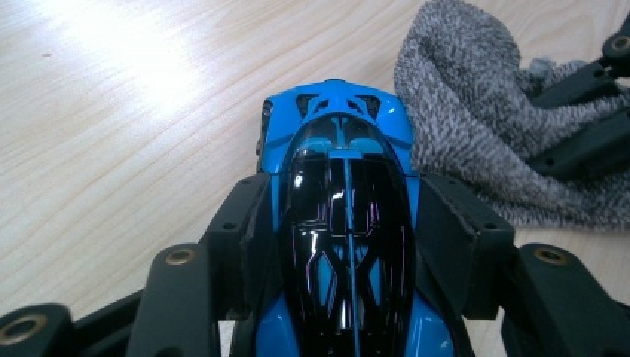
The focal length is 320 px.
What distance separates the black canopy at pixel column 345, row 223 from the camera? About 81 millimeters
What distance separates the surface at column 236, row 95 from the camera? About 175 millimeters
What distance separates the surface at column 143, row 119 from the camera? About 162 millimeters
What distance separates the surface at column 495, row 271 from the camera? About 66 millimeters
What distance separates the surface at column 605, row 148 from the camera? About 110 millimeters
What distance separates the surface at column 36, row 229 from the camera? About 128 millimeters
